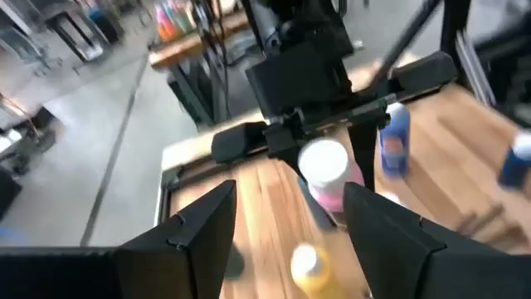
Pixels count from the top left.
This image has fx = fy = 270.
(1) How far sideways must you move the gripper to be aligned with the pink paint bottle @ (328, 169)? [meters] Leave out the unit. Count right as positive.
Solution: 0.028
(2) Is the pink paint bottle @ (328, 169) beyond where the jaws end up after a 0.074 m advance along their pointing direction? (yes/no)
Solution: no
